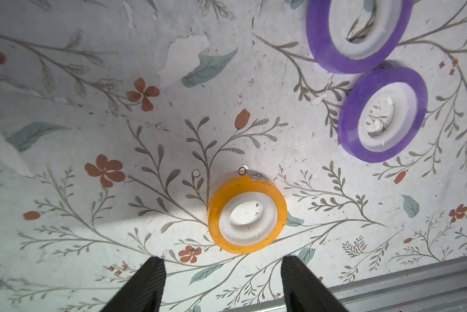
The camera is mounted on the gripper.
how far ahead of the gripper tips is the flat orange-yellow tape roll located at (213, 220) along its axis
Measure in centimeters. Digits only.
3.4
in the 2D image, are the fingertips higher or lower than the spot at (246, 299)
higher
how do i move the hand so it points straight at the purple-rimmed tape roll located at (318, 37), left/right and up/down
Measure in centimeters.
right: 4.9, up: 9.8
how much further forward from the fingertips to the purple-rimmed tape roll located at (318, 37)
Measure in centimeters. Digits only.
5.6
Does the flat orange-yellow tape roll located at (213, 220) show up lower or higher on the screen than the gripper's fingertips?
higher
